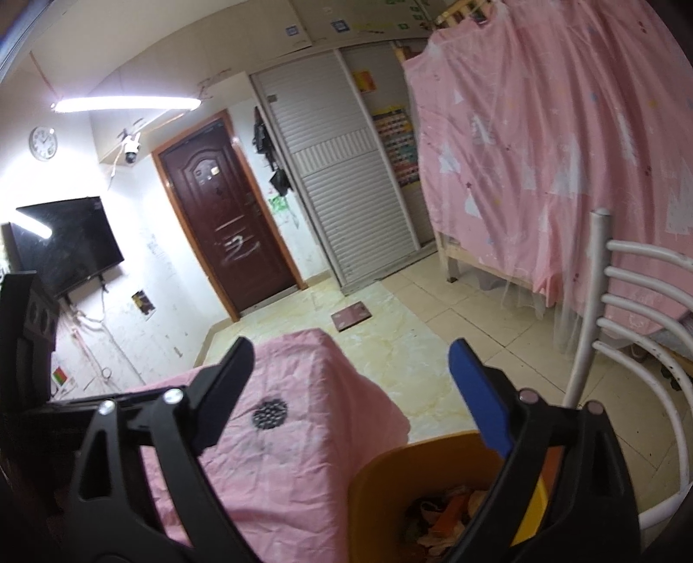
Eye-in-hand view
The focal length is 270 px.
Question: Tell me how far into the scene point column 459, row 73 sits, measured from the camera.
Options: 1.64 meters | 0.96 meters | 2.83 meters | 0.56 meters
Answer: 0.96 meters

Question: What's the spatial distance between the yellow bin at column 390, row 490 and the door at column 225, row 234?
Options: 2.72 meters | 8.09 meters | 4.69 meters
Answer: 2.72 meters

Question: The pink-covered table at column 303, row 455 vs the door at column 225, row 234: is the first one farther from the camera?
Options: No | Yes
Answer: No

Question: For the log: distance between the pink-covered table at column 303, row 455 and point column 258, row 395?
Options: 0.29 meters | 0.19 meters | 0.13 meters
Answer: 0.13 meters

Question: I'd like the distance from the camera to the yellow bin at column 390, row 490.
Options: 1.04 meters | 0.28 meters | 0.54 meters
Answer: 0.28 meters

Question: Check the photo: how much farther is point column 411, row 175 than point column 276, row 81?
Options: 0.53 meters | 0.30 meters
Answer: 0.53 meters

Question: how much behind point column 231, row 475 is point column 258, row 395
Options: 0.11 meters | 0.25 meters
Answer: 0.11 meters

